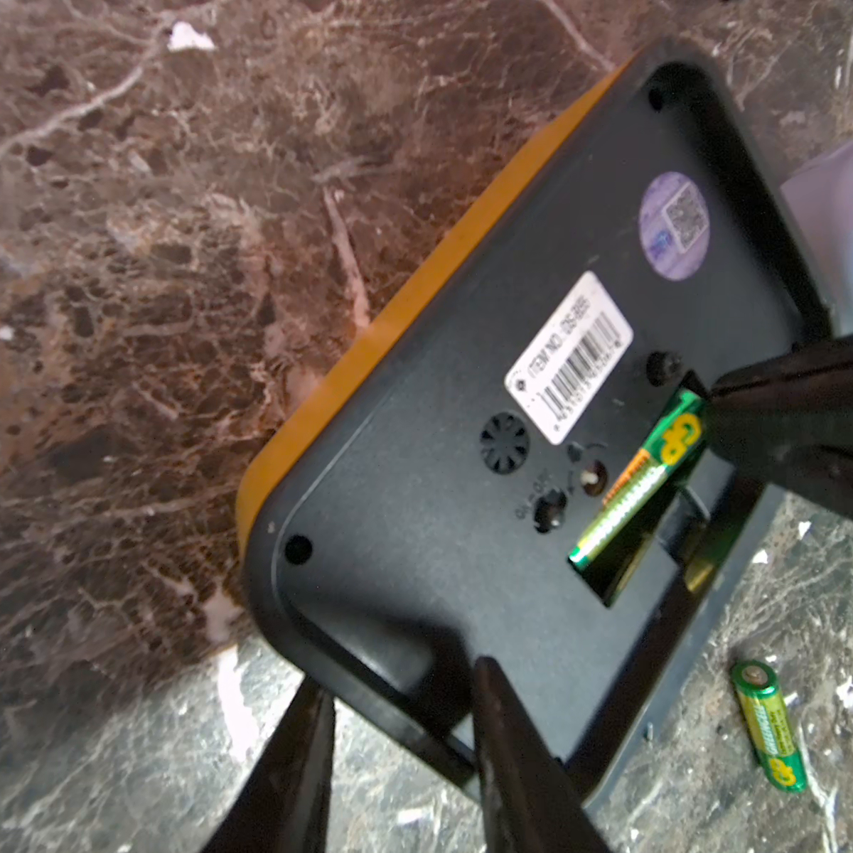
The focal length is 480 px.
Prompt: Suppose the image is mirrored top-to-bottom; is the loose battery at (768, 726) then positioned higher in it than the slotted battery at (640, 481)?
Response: Yes

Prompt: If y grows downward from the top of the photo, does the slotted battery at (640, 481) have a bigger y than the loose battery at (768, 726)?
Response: No

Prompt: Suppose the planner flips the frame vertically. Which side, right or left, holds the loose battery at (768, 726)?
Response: Right

